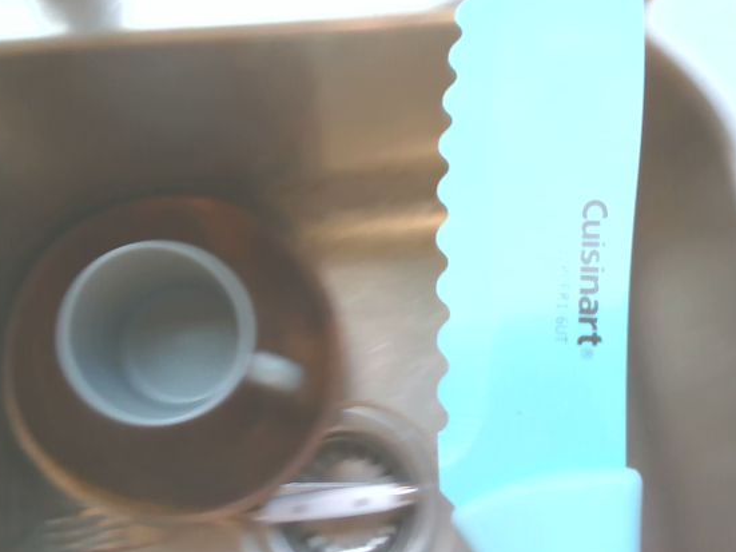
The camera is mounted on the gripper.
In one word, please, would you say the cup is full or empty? Empty
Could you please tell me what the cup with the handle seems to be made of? Glazed ceramic, it seems
Depth estimate for the brown bowl at 51,444, please. (Unit: cm) 44.0 cm
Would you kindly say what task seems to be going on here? It looks like dishes and utensils are being handled in a sink, perhaps for washing up.
In this picture, how far from the camera is the spot at pixel 408,237? (Unit: cm) 49.5 cm
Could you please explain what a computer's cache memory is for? It keeps frequently used data close to the processor so that it can be reached more quickly.
From where this photo was taken, how far away is the grey mug at 160,329? (Unit: cm) 45.8 cm
